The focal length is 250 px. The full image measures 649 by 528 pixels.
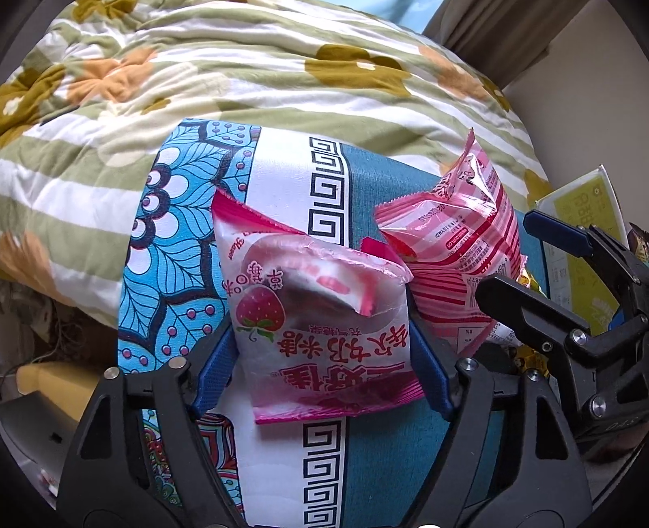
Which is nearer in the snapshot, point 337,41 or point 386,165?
point 386,165

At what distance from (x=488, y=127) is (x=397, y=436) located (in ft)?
2.793

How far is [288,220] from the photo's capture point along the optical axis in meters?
0.142

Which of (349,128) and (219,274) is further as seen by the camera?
(349,128)

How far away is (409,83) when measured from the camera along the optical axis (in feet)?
1.670

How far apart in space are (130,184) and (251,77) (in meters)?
0.298

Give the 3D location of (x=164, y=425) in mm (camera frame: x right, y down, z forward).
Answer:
(-42, 46, 43)

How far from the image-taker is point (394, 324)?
9.1 cm

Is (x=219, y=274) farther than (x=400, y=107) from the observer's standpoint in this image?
No

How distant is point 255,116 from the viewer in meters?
0.367

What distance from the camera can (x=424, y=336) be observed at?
8.7 cm

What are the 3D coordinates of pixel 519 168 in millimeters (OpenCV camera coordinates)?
(636, -262, 593)

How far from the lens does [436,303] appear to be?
0.115 m

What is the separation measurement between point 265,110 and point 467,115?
0.578 metres

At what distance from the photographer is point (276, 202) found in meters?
0.143

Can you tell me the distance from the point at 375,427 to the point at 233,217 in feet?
0.468

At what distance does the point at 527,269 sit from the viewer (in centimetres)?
20.6
